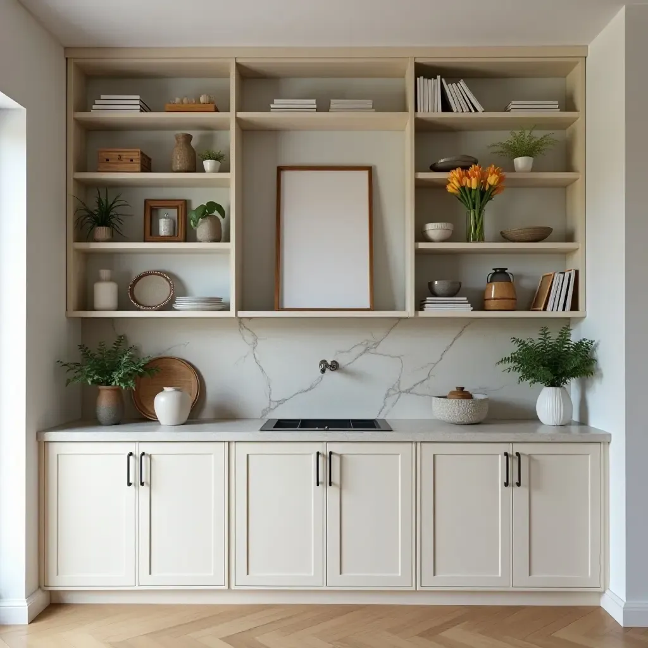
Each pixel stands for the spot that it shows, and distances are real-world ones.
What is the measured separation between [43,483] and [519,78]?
3.19 meters

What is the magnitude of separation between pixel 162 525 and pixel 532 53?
292cm

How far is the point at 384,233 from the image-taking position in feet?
11.6

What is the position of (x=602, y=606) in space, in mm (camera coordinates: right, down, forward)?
(1308, 1329, 3070)

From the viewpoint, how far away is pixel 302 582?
304 cm

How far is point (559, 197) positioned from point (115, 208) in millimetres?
2411

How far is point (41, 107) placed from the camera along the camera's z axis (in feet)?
10.0

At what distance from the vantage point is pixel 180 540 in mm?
3049

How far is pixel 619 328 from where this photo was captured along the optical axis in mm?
2898

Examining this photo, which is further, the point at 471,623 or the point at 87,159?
the point at 87,159

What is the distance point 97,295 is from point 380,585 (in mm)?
2014

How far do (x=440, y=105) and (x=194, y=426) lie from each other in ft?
6.64

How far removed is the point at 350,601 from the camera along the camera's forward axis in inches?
122

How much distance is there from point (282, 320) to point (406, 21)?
1.60 m

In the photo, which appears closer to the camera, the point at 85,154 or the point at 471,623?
the point at 471,623

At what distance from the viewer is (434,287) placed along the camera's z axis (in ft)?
11.0

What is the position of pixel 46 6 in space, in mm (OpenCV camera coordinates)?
(-1216, -1394, 2861)

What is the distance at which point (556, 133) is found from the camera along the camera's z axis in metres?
3.53

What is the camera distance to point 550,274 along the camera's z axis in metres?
3.36

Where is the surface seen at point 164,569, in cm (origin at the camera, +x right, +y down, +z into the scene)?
(-75, 115, 305)
